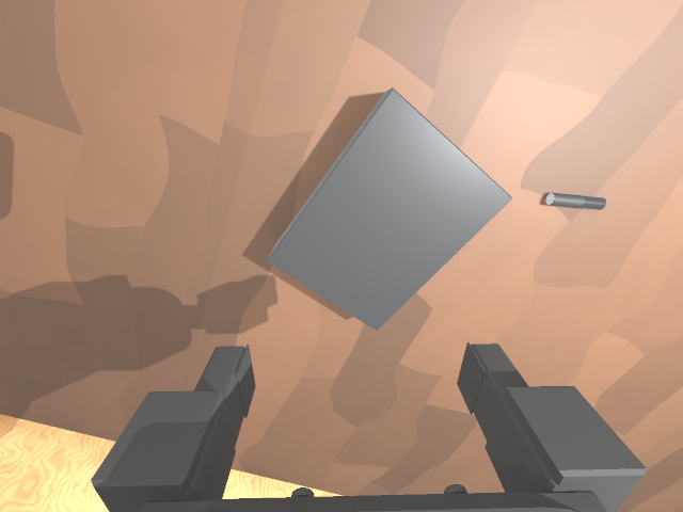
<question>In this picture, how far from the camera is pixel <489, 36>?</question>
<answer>20.5cm</answer>
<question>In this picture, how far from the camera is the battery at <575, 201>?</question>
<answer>24.3cm</answer>
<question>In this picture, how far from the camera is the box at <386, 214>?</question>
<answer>22.0cm</answer>
